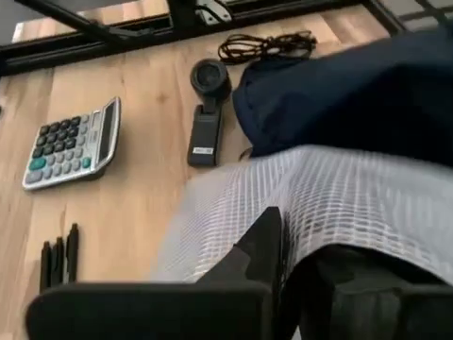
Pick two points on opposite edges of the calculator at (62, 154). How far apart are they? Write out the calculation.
True size ≈ 14.0 cm
Opposite edges: (25, 169), (118, 133)
Size in the image = √((118 - 25)² + (169 - 133)²) = 100 px
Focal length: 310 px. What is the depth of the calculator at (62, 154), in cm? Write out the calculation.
Distance from the camera = focal length × true size / size in the image = 310 × 14.0 / 100 = 43.4 cm
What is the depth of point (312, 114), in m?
0.31
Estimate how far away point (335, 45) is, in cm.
54.4
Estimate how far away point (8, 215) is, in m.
0.40
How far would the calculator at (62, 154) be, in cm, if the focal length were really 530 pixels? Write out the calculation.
Distance from the camera = focal length × true size / size in the image = 530 × 14.0 / 100 = 74.2 cm
